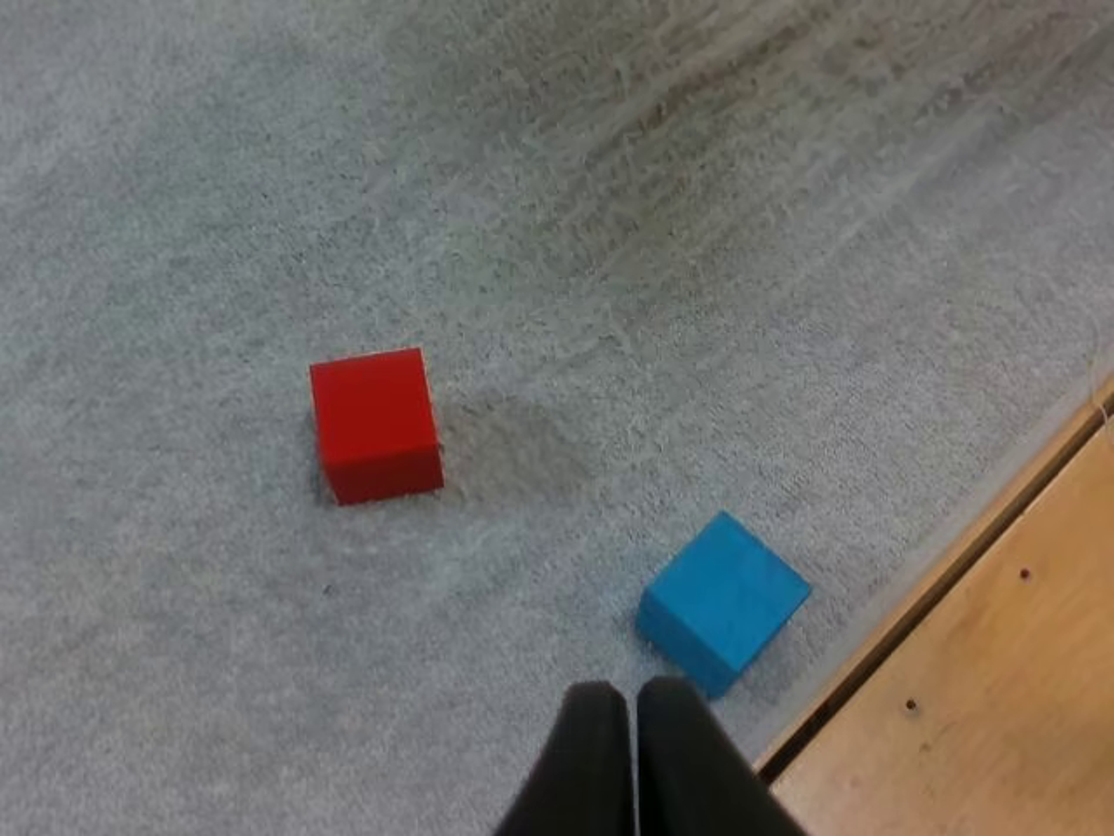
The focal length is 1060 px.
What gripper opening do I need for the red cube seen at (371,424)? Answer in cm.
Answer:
~3.9 centimetres.
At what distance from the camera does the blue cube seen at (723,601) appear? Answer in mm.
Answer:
~339 millimetres.
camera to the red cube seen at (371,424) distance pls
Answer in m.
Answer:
~0.363 metres.
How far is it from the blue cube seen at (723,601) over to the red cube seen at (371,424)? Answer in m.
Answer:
~0.132 metres.
